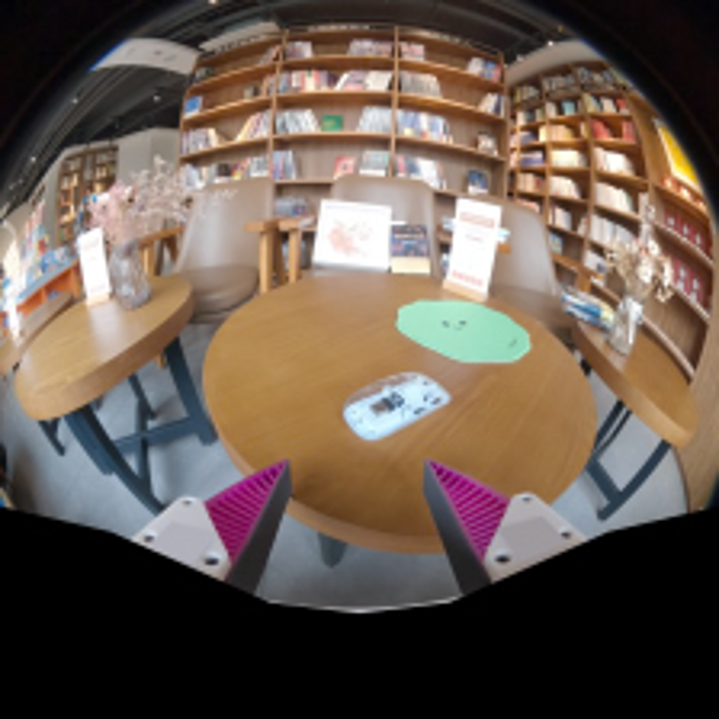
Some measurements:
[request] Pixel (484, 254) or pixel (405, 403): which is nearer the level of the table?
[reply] It's pixel (405, 403).
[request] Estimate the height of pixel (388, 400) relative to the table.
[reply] Its height is 19 mm.
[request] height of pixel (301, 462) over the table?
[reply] It's 0 mm up.
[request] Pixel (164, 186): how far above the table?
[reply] Its height is 252 mm.
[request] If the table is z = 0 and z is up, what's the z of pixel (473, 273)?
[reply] Its height is 53 mm.
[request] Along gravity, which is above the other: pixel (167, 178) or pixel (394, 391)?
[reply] It's pixel (167, 178).
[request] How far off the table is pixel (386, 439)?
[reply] It's 0 mm up.
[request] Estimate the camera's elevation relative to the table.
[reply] It's 198 mm up.
